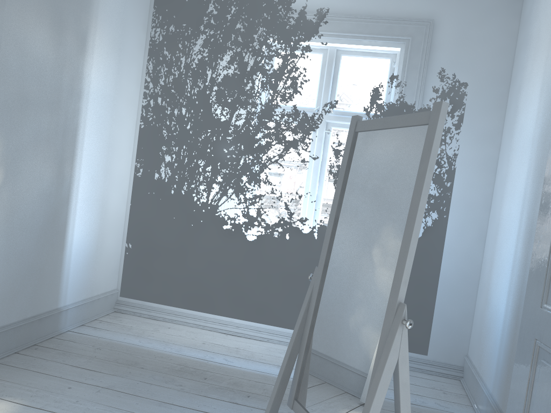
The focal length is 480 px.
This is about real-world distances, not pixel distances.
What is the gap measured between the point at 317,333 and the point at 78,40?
8.20 ft

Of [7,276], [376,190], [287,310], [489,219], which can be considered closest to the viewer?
[376,190]

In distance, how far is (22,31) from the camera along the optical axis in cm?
262

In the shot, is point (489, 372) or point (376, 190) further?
point (489, 372)

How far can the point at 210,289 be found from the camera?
129 inches

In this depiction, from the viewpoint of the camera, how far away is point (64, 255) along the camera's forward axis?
325cm

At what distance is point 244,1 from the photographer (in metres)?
3.18

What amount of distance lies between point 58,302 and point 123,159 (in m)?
1.21

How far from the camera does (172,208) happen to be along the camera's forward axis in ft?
10.9

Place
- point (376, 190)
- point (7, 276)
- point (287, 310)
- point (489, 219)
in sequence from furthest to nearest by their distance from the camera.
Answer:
point (489, 219) > point (287, 310) > point (7, 276) > point (376, 190)

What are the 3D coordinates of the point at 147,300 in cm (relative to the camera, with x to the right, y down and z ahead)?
(-91, 60, 338)

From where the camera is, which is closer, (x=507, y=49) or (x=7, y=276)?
(x=7, y=276)

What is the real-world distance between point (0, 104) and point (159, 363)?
1747mm

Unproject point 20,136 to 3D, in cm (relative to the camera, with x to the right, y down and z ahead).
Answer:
(-145, -45, 271)

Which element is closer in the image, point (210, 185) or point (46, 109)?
point (46, 109)

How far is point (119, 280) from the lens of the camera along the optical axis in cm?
400

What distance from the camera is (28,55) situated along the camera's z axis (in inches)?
106

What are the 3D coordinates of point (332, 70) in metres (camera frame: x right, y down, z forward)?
(0.44, -1.12, 3.67)

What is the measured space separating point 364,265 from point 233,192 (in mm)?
1773

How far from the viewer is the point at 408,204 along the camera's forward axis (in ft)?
4.73

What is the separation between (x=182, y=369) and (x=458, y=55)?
2.85 meters

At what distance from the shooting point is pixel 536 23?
9.58 ft

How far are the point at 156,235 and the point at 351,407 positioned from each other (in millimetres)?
2193
